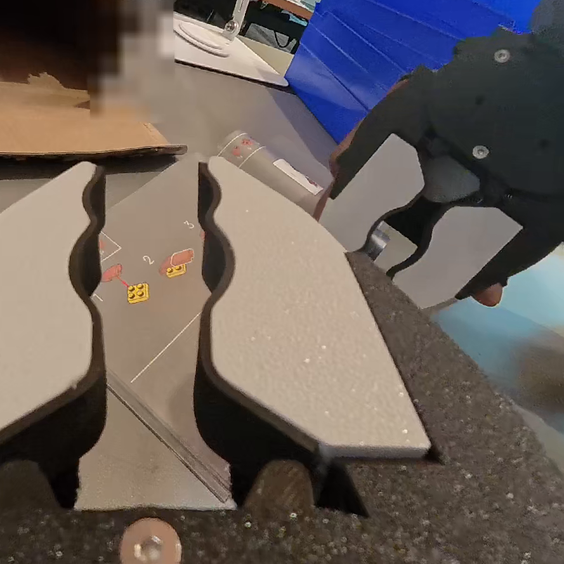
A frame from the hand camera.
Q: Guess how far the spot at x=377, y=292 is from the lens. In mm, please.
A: About 94 mm
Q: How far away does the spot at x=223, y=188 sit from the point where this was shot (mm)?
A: About 111 mm
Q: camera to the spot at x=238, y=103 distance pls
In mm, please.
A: About 514 mm
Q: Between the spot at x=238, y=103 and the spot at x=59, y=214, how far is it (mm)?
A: About 453 mm
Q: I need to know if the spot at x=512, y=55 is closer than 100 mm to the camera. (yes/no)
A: No
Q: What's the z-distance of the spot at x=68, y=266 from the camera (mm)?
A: About 85 mm
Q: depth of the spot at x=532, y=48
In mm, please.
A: About 235 mm
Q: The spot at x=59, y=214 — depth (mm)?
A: About 96 mm
